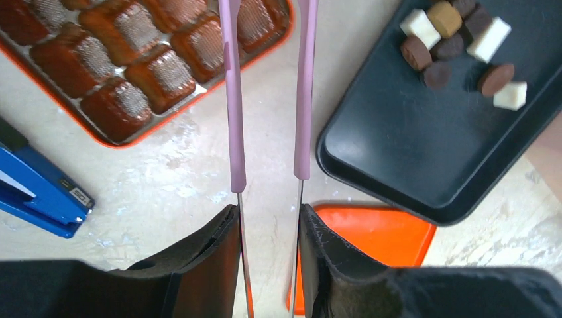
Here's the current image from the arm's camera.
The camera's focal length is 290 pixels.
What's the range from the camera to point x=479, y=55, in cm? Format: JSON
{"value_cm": 28.8}
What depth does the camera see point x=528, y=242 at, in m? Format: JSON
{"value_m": 0.447}
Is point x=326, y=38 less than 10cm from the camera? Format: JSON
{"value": false}
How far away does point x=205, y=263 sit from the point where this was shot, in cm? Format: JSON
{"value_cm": 7.5}
